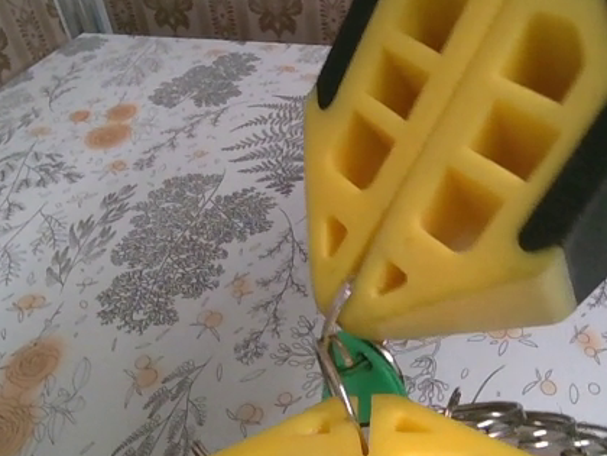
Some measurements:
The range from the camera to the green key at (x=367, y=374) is 3.8 inches.
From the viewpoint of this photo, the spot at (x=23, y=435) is 11.5 inches away.
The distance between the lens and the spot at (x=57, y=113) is 21.7 inches.
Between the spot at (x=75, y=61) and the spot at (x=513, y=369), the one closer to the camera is the spot at (x=513, y=369).
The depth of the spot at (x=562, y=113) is 2.7 inches.
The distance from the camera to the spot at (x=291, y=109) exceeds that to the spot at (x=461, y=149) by 17.2 inches.
